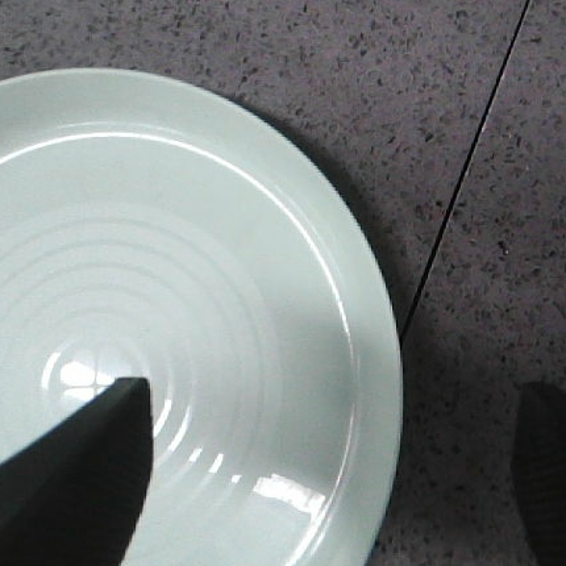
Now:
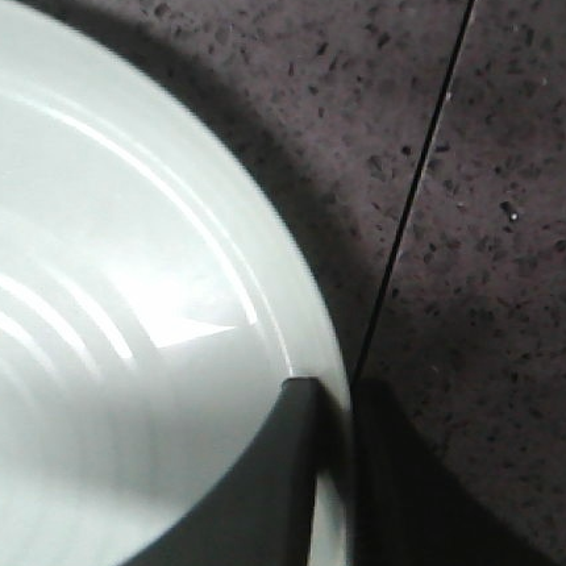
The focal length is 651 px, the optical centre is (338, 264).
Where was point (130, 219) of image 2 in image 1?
[266, 226]
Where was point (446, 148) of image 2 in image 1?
[464, 204]
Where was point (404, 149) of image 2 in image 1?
[438, 203]
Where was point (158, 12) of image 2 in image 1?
[297, 114]
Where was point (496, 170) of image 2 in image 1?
[496, 220]
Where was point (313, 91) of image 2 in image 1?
[384, 164]
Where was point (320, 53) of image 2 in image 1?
[390, 142]
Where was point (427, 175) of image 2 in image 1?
[451, 220]
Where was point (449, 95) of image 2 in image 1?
[467, 172]
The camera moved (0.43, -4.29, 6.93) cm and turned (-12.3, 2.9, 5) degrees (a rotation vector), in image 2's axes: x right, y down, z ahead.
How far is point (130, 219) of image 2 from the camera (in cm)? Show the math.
Same point in image 1: (266, 226)
Lens distortion: small
With the camera's turn undone = (266, 226) rotated by (12.3, -2.9, -5) degrees = (220, 89)
Shift in y = 89 − 219 = -130 px
Pixels from centre = 89 − 264 = -175 px
Depth = (focal length × move down − pixels from centre × move ahead) / shift = (651 × (-4.29) − (-175) × 6.93) / (-130) = (-2792.79 − (-1212.75)) / (-130) = -1580.04 / (-130) = 12.2 cm
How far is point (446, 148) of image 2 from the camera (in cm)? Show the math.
Same point in image 1: (464, 204)
Lens distortion: small
With the camera's turn undone = (464, 204) rotated by (12.3, -2.9, -5) degrees = (423, 49)
Shift in y = 49 − 148 = -99 px
Pixels from centre = 49 − 264 = -215 px
Depth = (focal length × move down − pixels from centre × move ahead) / shift = (651 × (-4.29) − (-215) × 6.93) / (-99) = (-2792.79 − (-1489.95)) / (-99) = -1302.84 / (-99) = 13.2 cm
